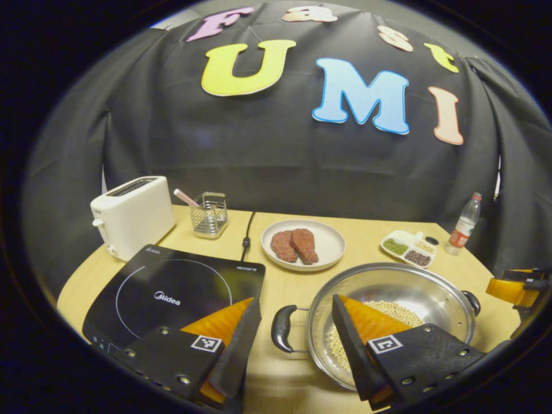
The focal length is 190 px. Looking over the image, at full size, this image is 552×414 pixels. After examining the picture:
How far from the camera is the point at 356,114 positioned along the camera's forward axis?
53.2cm

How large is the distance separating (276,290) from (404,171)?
663mm

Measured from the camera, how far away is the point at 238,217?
25.04 inches

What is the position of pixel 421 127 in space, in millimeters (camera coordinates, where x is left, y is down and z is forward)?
(-565, -375, 499)

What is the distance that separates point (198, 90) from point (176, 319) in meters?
0.765

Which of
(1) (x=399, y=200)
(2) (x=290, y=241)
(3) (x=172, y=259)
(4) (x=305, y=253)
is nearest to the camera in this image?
(3) (x=172, y=259)

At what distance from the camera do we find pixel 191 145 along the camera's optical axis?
1.993 feet

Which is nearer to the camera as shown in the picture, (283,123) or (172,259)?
(172,259)

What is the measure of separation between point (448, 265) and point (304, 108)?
738 millimetres

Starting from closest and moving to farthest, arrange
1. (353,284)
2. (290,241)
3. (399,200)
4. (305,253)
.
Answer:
(353,284) < (305,253) < (290,241) < (399,200)

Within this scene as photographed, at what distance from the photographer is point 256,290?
268 mm

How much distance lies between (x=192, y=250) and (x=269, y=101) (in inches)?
22.73

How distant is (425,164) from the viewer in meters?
0.554

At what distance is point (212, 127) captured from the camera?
1.905 ft

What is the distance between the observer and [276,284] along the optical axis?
0.347 meters

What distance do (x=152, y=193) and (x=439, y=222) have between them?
115.6cm

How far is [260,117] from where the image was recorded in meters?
0.563

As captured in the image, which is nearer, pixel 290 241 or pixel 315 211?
pixel 290 241

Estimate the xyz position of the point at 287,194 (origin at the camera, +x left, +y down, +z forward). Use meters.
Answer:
(-0.041, -0.052, 0.682)

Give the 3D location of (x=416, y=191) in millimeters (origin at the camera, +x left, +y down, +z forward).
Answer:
(-583, -78, 605)

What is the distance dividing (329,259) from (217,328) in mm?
359

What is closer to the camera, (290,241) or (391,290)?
(391,290)

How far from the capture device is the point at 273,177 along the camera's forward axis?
657 mm
